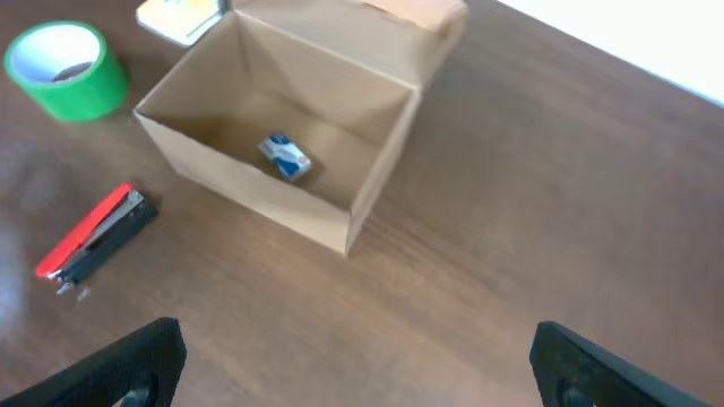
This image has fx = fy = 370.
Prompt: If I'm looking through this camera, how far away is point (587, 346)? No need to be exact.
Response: 0.08 meters.

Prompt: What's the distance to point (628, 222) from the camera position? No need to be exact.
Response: 0.40 meters.

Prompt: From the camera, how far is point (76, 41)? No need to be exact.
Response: 0.39 meters.

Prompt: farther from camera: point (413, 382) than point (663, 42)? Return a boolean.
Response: False

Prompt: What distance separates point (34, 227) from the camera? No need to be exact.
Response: 0.34 meters.

